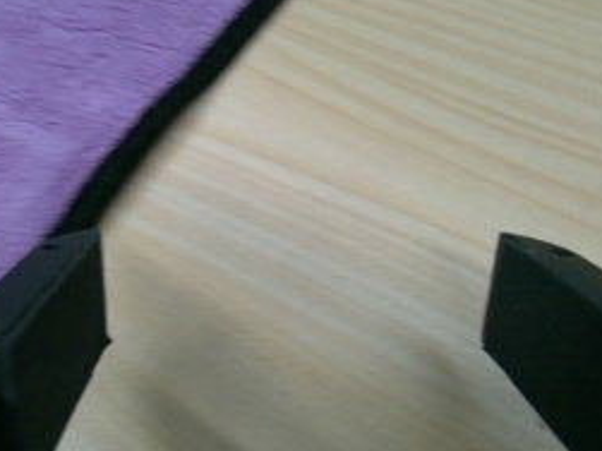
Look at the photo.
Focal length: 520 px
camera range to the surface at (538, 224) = 14 cm.
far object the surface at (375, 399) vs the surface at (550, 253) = The surface at (375, 399).
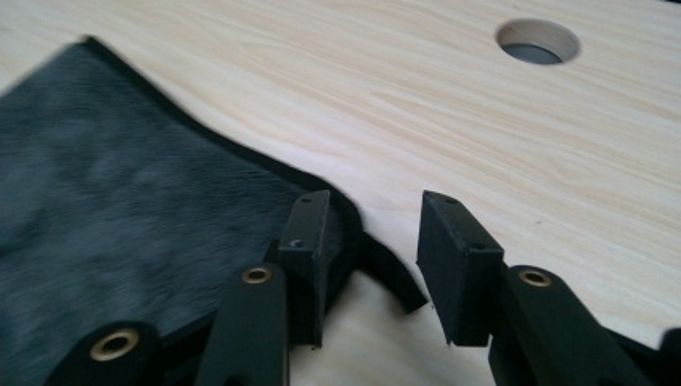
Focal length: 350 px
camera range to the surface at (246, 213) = 15 cm.
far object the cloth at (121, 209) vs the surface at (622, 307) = The cloth at (121, 209).
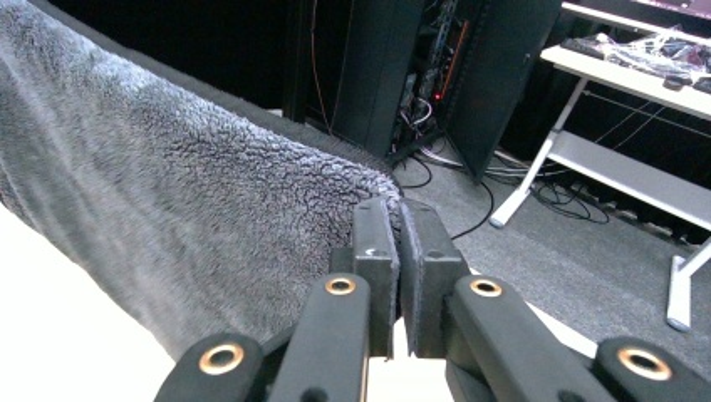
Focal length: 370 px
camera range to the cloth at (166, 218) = 17 cm.
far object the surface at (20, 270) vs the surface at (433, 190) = The surface at (433, 190).
